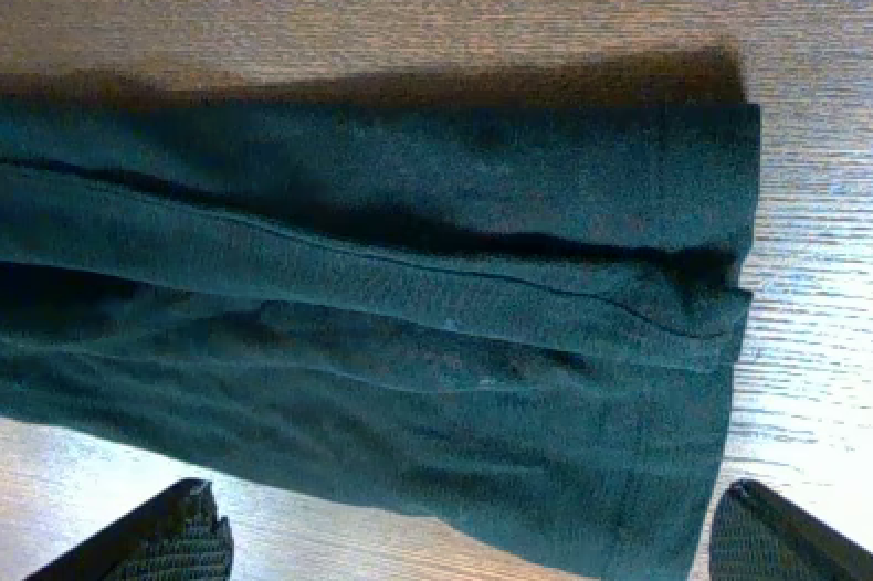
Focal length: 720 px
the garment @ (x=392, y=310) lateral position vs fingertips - Left: 0.8 inches.
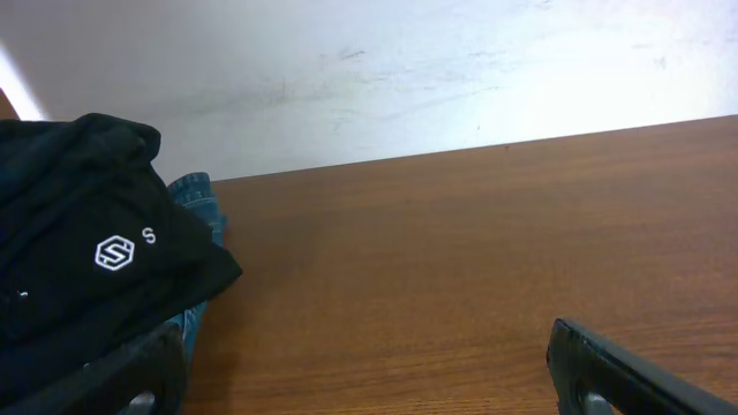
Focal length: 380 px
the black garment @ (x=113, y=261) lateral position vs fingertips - Left: 6.7 inches.
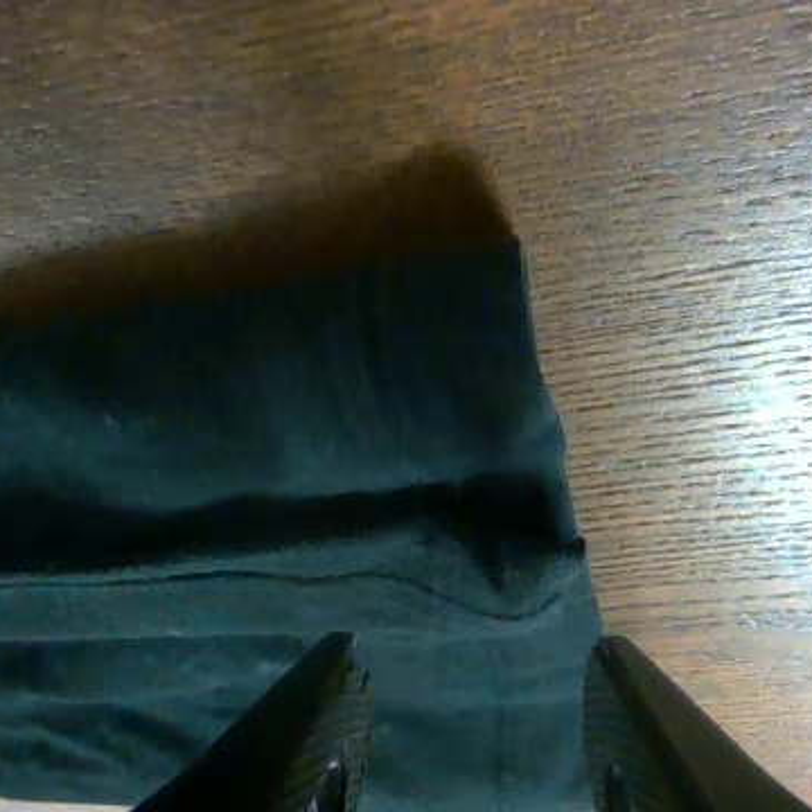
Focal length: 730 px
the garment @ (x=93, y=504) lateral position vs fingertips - Left: 2.3 inches.
